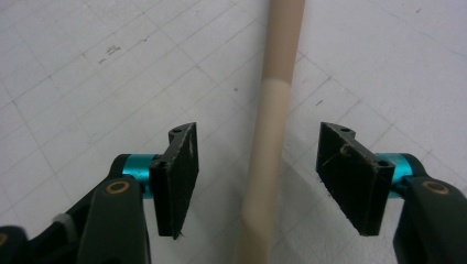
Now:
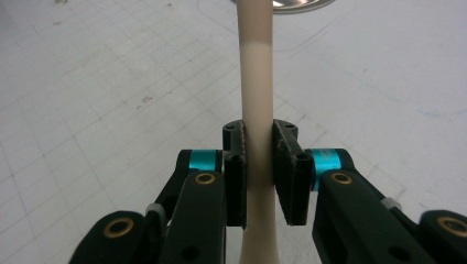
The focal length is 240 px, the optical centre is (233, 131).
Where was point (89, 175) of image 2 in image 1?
[37, 156]
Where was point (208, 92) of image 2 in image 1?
[197, 41]
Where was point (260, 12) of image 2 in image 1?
out of view
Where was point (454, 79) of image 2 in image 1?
out of view
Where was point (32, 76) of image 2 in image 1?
out of view
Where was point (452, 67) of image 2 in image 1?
out of view
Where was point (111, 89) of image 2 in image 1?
[65, 35]
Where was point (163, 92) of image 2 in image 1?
[135, 40]
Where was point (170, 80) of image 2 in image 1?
[144, 23]
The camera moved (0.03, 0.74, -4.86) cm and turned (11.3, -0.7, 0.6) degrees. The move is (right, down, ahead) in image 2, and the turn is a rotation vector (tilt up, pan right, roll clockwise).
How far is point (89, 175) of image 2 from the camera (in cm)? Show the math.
Match in image 1: (37, 156)
Lens distortion: small
Without the rotation = (37, 156) rotated by (-11.3, 0.7, -0.6) degrees = (34, 207)
Shift in x = 34 - 89 = -55 px
Pixels from centre = 34 - 233 = -199 px
Depth = (focal length * move right - pixels from centre * move ahead) / shift = (240 * 0.03 - (-199) * (-4.86)) / (-55) = (7.2 - 967.14) / (-55) = -959.94 / (-55) = 17.5 cm
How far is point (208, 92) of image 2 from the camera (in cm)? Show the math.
Match in image 1: (197, 41)
Lens distortion: small
Without the rotation = (197, 41) rotated by (-11.3, 0.7, -0.6) degrees = (201, 92)
Shift in x = 201 - 208 = -7 px, too small to triangulate
Depth by eye ≈ 20.3 cm
